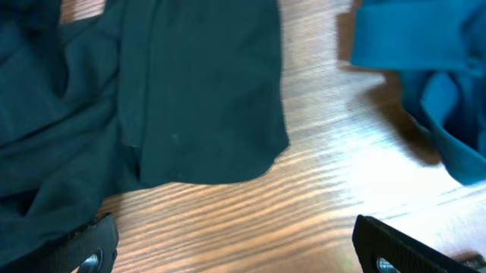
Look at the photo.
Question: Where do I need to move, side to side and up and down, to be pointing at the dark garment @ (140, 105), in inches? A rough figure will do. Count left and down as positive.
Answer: (3, 0)

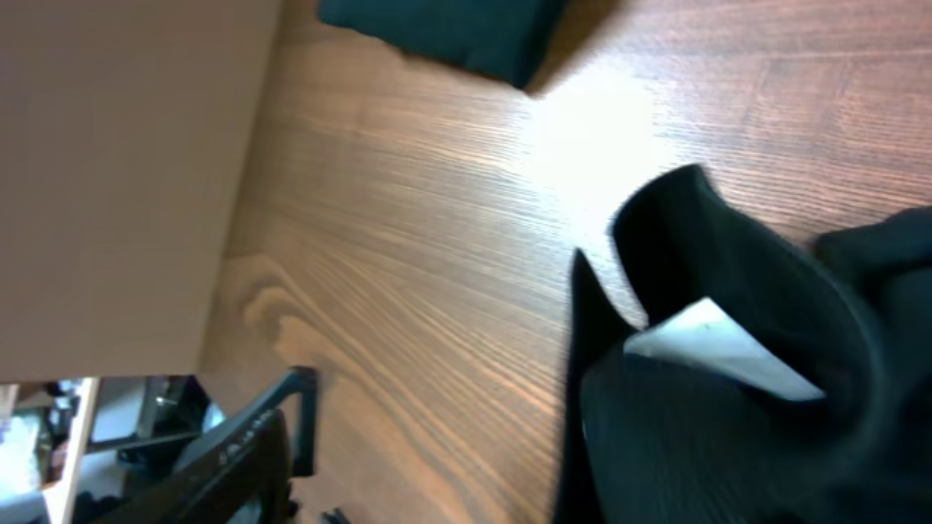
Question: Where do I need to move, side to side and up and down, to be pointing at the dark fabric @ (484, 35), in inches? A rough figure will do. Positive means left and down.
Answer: (-1, -3)

